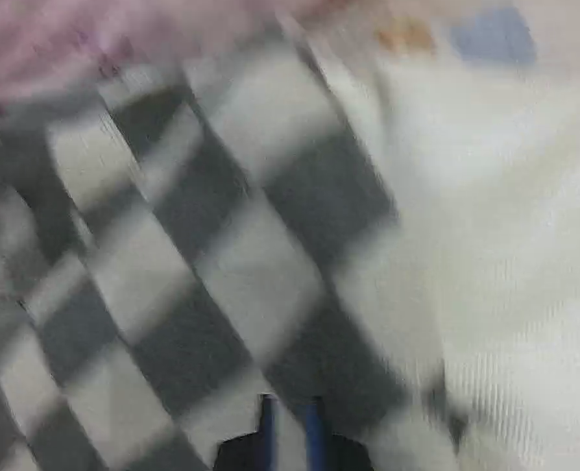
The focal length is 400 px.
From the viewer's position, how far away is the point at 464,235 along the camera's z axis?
8.21 inches

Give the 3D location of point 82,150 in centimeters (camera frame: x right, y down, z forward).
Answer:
(-13.6, -6.2, 23.6)

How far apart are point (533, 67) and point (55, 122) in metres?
0.34

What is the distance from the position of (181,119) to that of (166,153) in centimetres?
2.3

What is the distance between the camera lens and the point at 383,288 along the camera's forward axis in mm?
158

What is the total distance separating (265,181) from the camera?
0.609 feet

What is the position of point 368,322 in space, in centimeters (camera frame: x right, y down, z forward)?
(3.2, 3.4, 15.4)

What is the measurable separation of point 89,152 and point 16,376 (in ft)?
0.52

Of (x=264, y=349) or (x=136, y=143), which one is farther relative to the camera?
(x=136, y=143)

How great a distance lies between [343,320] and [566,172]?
0.17m

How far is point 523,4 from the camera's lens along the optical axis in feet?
0.82

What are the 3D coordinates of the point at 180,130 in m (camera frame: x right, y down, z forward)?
(-0.061, -0.062, 0.216)

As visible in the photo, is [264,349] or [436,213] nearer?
[264,349]

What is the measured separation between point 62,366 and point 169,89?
0.18 m

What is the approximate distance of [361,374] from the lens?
0.483 ft

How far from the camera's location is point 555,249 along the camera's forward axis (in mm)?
191

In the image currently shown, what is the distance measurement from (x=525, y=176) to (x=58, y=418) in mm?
312

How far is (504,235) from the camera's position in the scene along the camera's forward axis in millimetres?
199

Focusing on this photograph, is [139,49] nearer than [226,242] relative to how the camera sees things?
No

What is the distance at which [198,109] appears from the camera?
21.7 cm

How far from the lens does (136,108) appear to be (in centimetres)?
23.5
